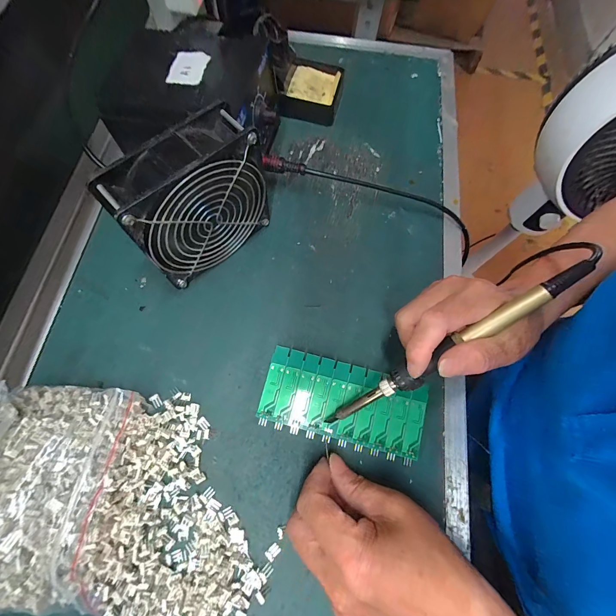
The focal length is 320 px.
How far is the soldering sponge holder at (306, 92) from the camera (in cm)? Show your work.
Opposite edges: (316, 62), (303, 121)
Actual size ≈ 7.4 cm
Apparent size = √((316 - 303)² + (121 - 62)²) = 60 px
Depth = focal length × actual size / apparent size = 320 × 7.4 / 60 = 39.5 cm
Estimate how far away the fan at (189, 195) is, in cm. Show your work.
Opposite edges: (120, 227), (257, 132)
Actual size ≈ 14.4 cm
Apparent size = √((257 - 120)² + (227 - 132)²) = 167 px
Depth = focal length × actual size / apparent size = 320 × 14.4 / 167 = 27.6 cm
